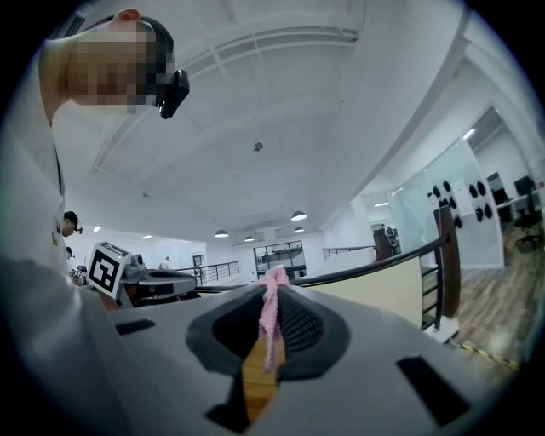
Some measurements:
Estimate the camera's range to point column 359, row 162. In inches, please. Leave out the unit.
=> 76.6
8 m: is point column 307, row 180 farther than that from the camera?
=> no
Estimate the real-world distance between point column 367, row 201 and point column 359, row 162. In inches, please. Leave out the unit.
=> 74.7
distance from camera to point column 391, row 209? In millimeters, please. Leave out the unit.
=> 2982
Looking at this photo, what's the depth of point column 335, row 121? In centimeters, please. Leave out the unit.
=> 219.9
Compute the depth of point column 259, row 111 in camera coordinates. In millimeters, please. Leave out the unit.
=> 1932
